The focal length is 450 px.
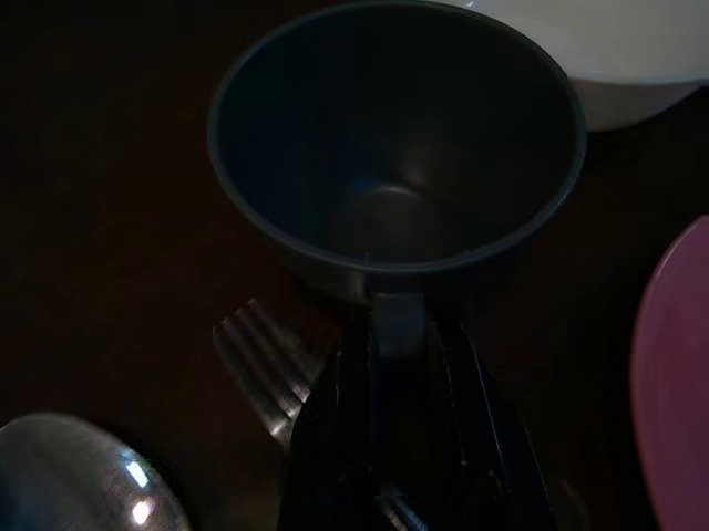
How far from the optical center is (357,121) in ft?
0.50

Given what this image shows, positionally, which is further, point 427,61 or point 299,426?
point 427,61

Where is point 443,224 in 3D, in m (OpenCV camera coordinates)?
(0.030, -0.014, 0.161)

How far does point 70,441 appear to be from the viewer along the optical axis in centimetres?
13.2

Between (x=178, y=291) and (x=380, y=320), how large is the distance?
0.10m

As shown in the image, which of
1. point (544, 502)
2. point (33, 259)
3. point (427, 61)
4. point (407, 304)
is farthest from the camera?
point (33, 259)

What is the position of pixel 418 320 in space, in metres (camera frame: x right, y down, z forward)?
(0.012, 0.013, 0.099)

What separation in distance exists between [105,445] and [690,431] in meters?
0.17

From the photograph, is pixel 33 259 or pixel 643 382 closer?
pixel 643 382

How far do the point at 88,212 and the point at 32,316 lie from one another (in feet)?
0.16

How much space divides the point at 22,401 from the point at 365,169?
143mm

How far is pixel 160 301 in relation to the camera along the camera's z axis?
0.17 metres

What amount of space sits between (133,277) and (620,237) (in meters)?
0.19

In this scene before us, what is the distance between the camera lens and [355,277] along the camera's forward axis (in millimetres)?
94

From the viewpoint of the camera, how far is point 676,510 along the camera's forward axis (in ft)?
0.36

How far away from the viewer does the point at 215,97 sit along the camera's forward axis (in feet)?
0.37

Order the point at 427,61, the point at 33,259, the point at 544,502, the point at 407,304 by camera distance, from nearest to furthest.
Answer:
the point at 544,502
the point at 407,304
the point at 427,61
the point at 33,259

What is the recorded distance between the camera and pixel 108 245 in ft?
0.60

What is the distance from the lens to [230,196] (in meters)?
0.10

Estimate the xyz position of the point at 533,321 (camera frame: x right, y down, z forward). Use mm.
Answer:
(61, 21, 160)

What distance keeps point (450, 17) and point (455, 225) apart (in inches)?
2.56

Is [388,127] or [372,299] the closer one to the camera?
[372,299]

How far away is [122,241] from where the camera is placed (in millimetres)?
182
